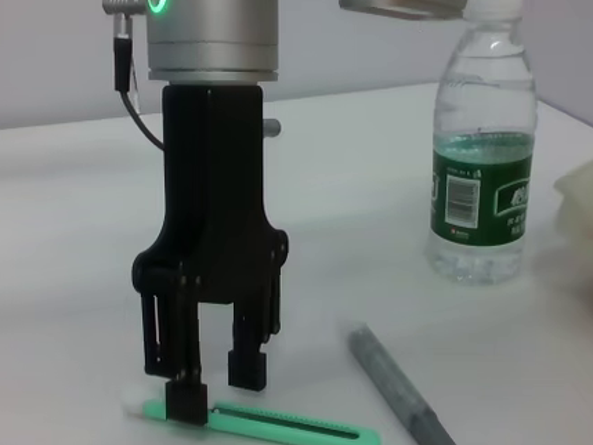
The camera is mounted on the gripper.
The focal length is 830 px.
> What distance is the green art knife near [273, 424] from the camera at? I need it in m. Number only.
0.394
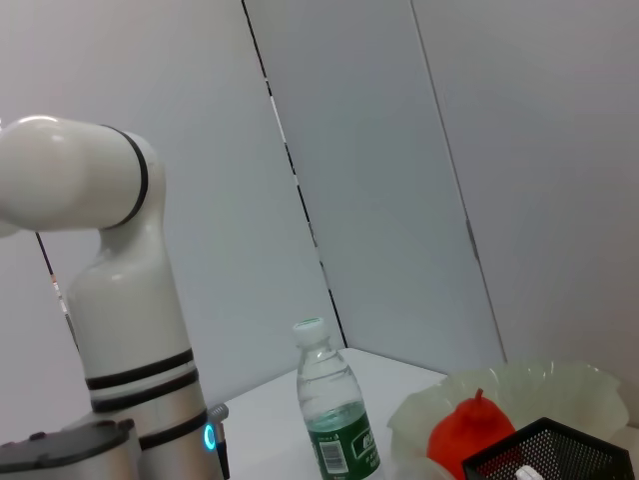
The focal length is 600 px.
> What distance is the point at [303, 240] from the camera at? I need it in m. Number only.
1.036
